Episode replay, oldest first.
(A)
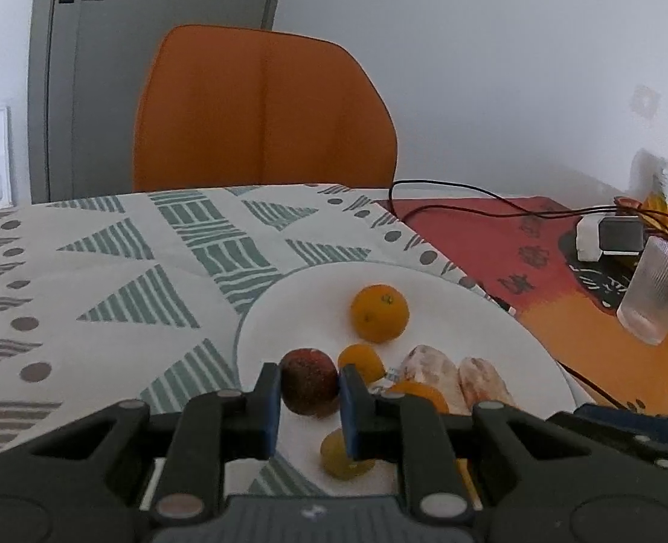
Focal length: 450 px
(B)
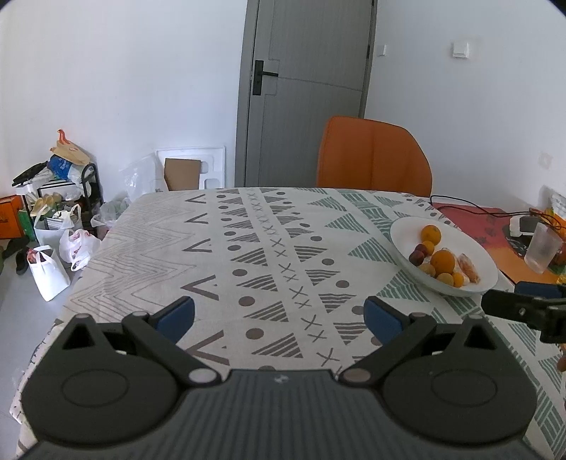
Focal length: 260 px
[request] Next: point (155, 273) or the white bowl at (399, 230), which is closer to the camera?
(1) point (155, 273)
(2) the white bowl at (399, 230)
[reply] (1) point (155, 273)
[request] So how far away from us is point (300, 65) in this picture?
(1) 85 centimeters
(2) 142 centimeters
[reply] (2) 142 centimeters
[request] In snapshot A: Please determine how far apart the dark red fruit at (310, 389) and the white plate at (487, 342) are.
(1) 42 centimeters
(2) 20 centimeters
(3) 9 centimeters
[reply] (2) 20 centimeters
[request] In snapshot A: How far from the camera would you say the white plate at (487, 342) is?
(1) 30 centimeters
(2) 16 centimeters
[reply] (1) 30 centimeters
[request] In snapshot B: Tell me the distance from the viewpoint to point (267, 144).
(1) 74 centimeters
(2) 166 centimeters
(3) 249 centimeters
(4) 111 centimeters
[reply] (2) 166 centimeters
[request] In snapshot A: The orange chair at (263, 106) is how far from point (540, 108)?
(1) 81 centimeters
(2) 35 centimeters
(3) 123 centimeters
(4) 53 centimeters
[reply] (4) 53 centimeters
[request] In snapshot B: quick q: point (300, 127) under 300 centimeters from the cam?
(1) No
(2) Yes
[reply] (2) Yes
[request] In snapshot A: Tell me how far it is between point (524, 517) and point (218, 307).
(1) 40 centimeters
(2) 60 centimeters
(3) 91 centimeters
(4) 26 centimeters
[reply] (4) 26 centimeters
